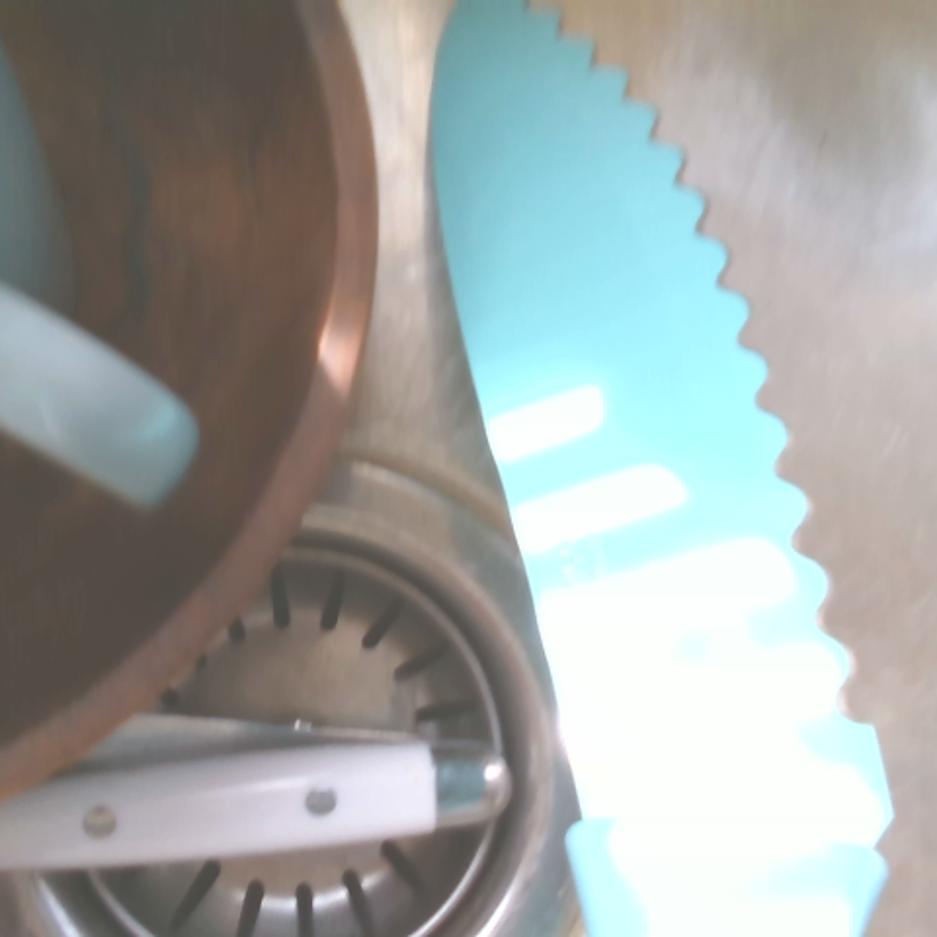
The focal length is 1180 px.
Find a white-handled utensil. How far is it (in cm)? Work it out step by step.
Pixel: (215, 801)
Edges: (179, 720), (190, 860)
Apparent span = sqrt((190 - 179)^2 + (860 - 720)^2) = 140 px
Physical span ≈ 2.5 cm
Distance from the camera = focal length * physical span / apparent span = 1180 * 2.5 / 140 = 21.1 cm
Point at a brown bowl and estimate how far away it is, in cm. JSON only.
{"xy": [176, 352], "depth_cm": 19.9}
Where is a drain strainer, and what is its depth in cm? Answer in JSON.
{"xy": [371, 684], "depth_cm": 22.5}
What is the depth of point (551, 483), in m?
0.21
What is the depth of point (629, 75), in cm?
21.8
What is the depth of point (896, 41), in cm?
22.1
